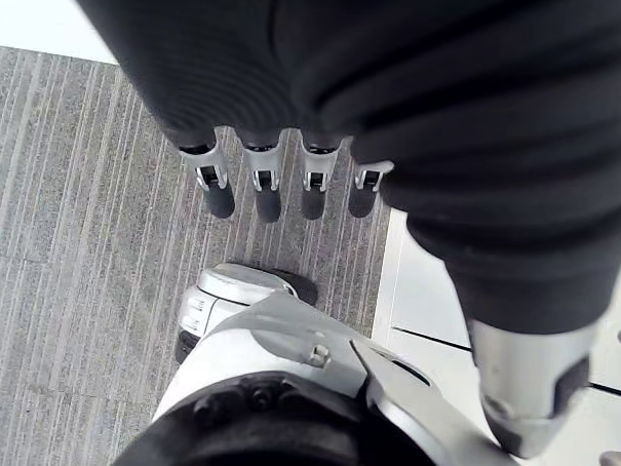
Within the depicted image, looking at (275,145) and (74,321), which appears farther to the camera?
(74,321)

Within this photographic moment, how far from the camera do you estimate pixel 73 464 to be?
1.811ft

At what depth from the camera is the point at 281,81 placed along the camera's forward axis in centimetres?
6.8

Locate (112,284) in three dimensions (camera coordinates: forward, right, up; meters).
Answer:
(0.577, -0.363, -0.096)

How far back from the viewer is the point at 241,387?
0.220ft

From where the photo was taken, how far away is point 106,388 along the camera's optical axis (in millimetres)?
568

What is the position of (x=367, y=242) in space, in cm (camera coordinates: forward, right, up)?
(61.2, 11.5, -2.0)

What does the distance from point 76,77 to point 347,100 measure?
75.2cm

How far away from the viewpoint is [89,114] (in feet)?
1.977

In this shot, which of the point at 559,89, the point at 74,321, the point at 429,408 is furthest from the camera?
the point at 74,321

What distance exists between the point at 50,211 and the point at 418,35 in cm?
72.1

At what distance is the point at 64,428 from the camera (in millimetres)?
558

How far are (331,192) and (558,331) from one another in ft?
1.848

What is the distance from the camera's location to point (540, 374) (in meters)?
0.068

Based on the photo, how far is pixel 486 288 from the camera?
2.52 inches

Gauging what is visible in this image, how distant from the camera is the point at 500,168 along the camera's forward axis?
0.055 m

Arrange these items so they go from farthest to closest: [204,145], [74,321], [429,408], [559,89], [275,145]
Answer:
[74,321] > [275,145] > [204,145] > [429,408] > [559,89]

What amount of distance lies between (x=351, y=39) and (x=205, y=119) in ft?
0.164

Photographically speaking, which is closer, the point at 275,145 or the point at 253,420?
the point at 253,420

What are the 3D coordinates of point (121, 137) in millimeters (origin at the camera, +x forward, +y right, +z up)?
(603, -354, 179)

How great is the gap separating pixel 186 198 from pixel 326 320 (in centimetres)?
54.6

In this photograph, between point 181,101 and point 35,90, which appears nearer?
point 181,101

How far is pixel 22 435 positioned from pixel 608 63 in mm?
857
